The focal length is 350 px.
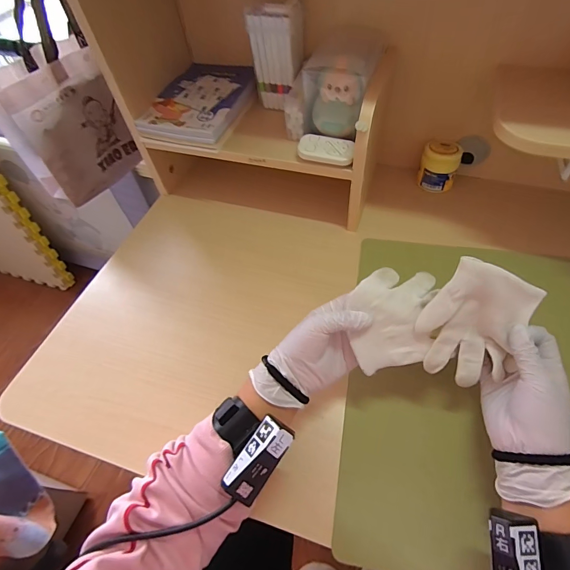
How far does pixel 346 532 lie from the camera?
34.7 cm

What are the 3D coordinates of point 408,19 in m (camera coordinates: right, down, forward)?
(0.170, -0.362, 0.458)

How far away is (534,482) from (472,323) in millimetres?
140

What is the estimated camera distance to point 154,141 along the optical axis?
56.4 cm

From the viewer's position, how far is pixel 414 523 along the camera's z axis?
0.345 meters

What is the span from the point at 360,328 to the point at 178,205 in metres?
0.408

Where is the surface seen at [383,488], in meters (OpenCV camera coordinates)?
(0.103, 0.210, 0.367)

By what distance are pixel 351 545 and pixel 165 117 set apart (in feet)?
1.937

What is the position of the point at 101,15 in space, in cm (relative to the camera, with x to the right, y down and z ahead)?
(-22.8, -33.7, 44.4)

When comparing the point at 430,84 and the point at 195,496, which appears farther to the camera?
the point at 430,84

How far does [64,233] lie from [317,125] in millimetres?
1109

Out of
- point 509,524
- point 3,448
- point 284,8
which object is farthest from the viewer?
point 3,448

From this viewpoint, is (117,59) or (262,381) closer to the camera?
(262,381)

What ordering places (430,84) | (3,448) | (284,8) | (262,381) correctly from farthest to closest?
(3,448), (430,84), (284,8), (262,381)

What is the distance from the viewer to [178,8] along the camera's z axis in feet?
1.831

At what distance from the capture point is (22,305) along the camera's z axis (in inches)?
56.78

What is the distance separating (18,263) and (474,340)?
1.714 meters

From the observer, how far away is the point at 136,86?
1.728 feet

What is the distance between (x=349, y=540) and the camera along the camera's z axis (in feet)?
1.124

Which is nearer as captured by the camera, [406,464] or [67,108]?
[406,464]

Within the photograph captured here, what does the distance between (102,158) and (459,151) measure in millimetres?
607

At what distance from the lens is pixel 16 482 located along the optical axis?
0.713m

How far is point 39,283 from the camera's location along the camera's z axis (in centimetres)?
147.3
